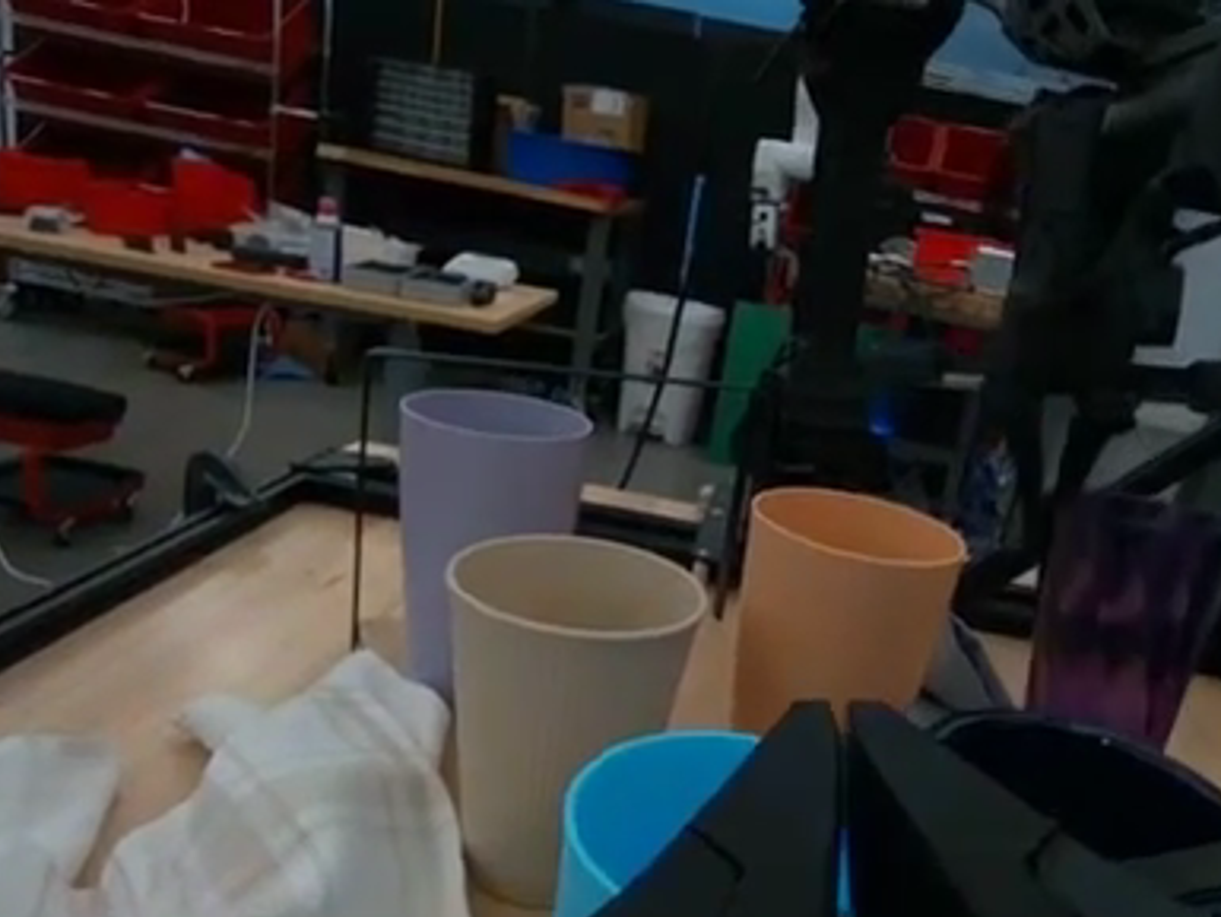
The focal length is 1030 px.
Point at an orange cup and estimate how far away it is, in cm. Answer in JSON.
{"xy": [851, 572], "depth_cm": 33.4}
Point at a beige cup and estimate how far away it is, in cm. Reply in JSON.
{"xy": [575, 680], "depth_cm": 30.5}
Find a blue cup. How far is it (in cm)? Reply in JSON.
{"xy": [645, 788], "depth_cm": 27.8}
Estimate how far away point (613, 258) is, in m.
4.844
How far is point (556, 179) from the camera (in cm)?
460.7
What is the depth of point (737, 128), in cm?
469.6
